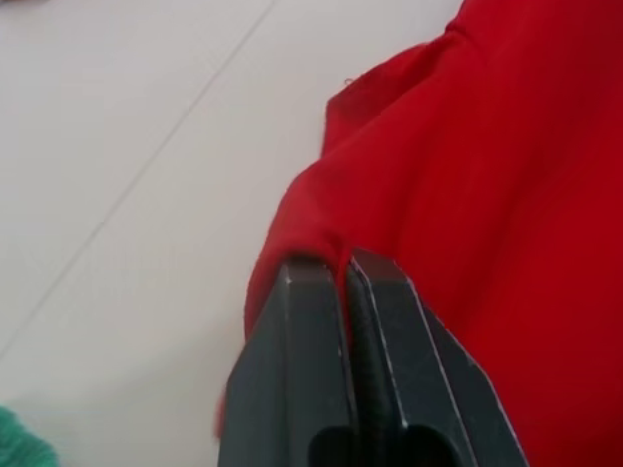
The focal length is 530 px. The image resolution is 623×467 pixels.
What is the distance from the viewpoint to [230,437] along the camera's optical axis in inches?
2.39

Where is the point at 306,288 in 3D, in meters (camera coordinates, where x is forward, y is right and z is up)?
(0.072, -0.001, -0.007)

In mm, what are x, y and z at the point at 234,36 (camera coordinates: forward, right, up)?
(306, -46, 117)

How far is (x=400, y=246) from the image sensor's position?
0.110 meters

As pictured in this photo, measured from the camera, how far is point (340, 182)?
11.0 centimetres

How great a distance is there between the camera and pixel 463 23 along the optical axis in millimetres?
177

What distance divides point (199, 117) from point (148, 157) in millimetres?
32

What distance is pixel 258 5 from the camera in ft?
1.061

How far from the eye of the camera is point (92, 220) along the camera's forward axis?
23.1 centimetres

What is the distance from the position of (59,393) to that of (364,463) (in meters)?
0.138

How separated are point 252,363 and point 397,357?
0.060 feet

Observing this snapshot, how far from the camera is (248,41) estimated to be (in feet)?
0.967

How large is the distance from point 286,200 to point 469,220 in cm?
4.0

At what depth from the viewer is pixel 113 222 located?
0.223 m

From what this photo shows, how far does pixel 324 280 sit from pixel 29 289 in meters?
0.185

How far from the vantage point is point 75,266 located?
0.212 metres

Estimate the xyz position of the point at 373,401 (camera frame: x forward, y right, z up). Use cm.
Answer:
(6.3, 0.7, -2.0)

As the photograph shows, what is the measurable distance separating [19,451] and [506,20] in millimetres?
195
